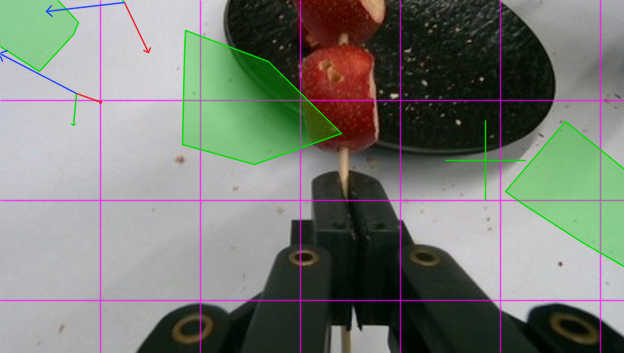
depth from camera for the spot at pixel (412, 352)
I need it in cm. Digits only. 6
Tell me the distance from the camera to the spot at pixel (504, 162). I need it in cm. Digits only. 20
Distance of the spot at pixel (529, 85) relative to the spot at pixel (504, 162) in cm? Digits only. 6
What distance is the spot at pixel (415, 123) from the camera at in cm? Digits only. 19
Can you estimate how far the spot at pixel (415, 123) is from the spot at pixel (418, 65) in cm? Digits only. 6
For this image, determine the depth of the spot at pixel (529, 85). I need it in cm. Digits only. 22
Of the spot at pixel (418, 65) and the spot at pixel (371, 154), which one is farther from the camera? spot at pixel (418, 65)
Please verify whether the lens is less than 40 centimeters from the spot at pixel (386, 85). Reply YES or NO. YES
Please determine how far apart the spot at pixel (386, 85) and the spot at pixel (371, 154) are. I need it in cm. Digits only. 5
